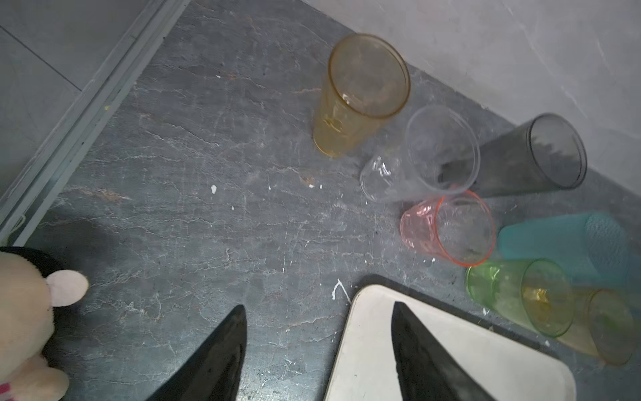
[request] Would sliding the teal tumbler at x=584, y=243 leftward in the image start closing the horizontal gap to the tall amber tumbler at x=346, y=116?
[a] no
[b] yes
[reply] [b] yes
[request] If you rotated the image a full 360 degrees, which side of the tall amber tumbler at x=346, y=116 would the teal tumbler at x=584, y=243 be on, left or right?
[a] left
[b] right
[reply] [b] right
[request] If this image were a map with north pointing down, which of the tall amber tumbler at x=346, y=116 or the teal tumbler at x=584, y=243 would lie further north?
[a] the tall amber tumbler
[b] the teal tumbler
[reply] [b] the teal tumbler
